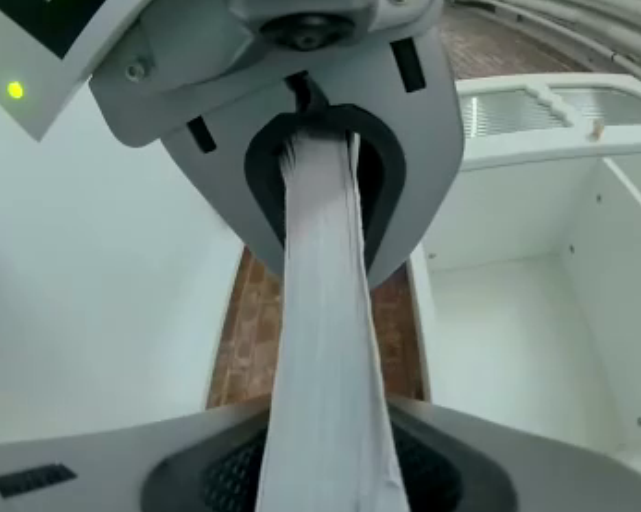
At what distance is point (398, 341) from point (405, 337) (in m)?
0.017

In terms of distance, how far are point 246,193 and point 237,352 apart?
63.0 cm

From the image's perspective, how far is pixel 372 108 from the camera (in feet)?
0.283

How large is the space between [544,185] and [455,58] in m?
1.558

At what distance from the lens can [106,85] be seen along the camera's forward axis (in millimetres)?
77

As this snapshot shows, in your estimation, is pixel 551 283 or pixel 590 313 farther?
pixel 551 283

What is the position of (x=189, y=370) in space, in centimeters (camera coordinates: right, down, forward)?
(-27.4, 23.9, 53.7)

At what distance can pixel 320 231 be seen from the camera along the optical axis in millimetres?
79

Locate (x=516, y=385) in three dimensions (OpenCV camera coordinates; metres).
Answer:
(0.312, 0.211, 0.369)

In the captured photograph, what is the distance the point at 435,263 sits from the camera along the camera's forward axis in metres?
0.510

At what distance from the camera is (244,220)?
0.368 ft

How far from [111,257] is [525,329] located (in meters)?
0.742

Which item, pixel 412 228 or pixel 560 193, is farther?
pixel 560 193

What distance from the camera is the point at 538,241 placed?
1.419 feet

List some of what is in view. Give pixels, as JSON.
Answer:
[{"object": "book", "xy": [324, 365]}]

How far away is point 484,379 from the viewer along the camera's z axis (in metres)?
0.393

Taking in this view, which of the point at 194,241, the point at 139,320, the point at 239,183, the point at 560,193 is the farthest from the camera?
the point at 194,241

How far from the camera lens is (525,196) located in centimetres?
36.1
